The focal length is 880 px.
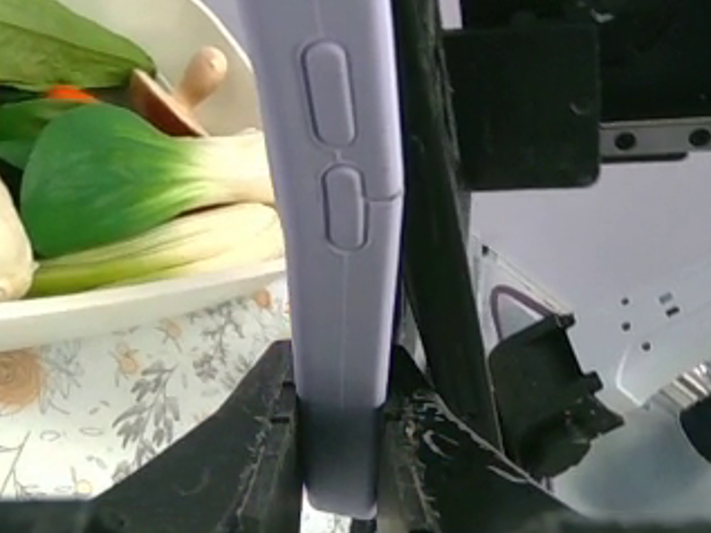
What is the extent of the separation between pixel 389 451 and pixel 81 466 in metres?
0.405

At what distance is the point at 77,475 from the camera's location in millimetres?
463

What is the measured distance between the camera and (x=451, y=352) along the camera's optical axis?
0.442 ft

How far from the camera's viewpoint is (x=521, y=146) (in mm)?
247

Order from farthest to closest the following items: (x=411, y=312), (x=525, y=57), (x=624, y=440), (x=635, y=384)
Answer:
(x=624, y=440) > (x=635, y=384) > (x=525, y=57) > (x=411, y=312)

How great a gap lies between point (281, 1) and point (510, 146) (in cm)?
18.5

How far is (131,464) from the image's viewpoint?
49.0cm

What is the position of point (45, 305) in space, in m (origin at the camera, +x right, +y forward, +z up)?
(-0.147, 0.413, -0.018)

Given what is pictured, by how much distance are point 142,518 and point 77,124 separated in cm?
43.7

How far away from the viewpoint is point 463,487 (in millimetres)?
86

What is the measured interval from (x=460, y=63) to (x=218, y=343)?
1.272ft

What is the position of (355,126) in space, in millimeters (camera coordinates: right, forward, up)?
(0, 80, 13)

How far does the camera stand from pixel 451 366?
13.6 centimetres

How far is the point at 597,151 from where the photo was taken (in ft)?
0.801

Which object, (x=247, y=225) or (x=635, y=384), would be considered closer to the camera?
(x=635, y=384)

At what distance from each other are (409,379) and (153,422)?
1.375 feet

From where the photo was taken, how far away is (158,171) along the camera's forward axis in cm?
52.6

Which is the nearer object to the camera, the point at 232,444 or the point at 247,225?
the point at 232,444

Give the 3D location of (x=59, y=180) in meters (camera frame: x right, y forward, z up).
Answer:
(-0.157, 0.461, 0.046)

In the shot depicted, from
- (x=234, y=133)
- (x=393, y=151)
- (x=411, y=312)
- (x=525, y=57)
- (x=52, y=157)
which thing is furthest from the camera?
(x=234, y=133)

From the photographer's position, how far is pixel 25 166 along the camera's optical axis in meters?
0.461

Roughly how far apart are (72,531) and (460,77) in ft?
0.710

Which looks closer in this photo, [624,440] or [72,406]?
[72,406]
